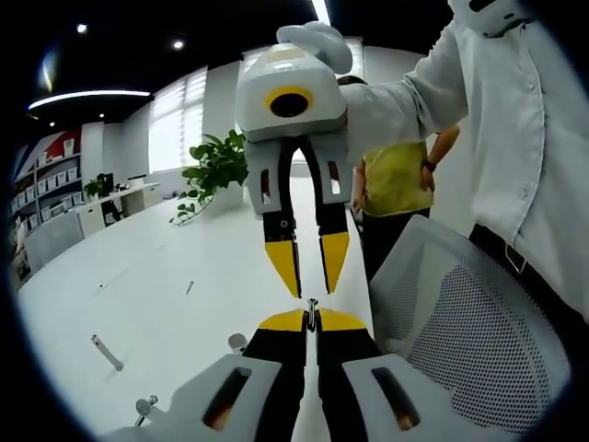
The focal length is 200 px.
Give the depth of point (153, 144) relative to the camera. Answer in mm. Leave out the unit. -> 2733
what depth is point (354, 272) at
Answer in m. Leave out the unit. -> 0.392
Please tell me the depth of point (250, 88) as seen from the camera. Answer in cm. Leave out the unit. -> 8.5
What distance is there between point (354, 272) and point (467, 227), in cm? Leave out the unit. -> 262.6
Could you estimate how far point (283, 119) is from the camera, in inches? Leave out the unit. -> 4.4
